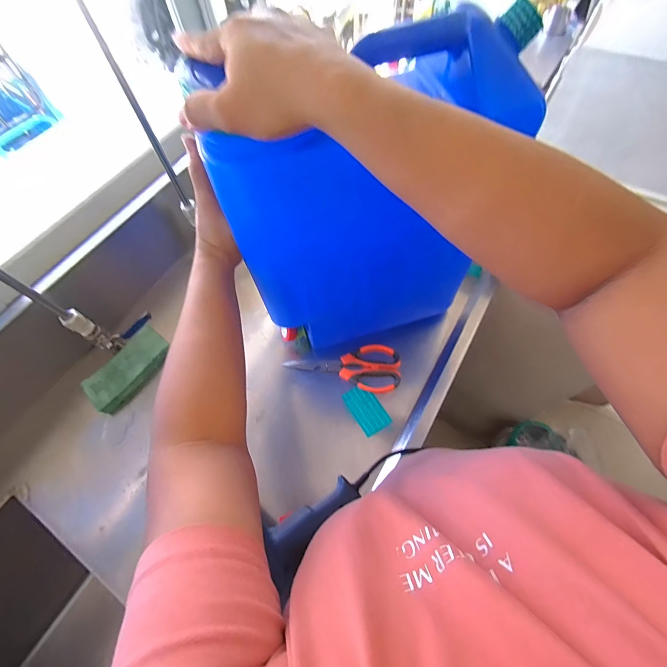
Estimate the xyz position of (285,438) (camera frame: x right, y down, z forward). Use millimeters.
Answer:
(-109, 242, 780)

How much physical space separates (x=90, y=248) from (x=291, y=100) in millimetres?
499

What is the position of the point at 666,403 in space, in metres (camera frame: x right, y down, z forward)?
(0.157, 0.033, 0.160)

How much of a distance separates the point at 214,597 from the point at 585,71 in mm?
1318

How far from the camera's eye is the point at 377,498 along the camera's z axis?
10.56 inches

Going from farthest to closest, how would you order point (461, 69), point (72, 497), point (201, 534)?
point (72, 497) → point (461, 69) → point (201, 534)

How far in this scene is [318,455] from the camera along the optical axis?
823 mm

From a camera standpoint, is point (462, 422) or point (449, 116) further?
point (462, 422)

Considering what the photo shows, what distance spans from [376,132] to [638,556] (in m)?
0.254

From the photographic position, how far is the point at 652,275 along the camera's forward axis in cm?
17.5

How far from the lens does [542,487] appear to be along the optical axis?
0.670 ft

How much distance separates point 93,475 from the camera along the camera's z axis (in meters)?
0.551

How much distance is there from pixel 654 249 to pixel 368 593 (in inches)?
9.55

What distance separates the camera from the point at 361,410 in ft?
1.835

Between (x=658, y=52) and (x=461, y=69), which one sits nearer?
(x=461, y=69)

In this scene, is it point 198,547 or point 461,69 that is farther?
point 461,69

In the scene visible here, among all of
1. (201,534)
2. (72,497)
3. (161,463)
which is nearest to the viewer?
(201,534)

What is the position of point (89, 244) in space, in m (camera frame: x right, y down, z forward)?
(-0.395, -0.144, 0.550)

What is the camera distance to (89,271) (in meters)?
0.698

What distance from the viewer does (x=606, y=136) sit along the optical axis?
0.819 metres

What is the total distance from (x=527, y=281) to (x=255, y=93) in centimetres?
21.4

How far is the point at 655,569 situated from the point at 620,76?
1220 mm

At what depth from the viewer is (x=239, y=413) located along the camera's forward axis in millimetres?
335
